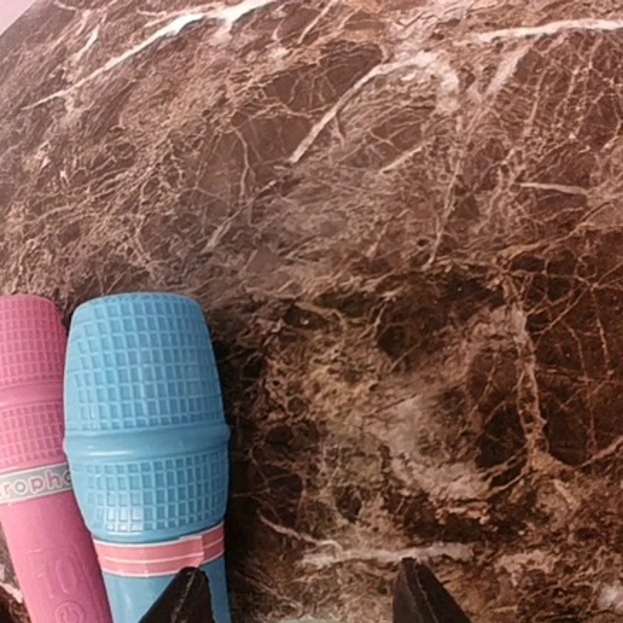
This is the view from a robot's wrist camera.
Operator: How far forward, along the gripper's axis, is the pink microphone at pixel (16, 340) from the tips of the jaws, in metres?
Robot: 0.065 m.
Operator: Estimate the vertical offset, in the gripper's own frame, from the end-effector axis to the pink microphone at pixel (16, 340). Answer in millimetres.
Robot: For the arm to point straight at the pink microphone at pixel (16, 340), its up/down shift in the gripper's frame is 27 mm up.
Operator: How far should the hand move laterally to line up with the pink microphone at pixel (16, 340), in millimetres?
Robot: For the pink microphone at pixel (16, 340): 94 mm left.
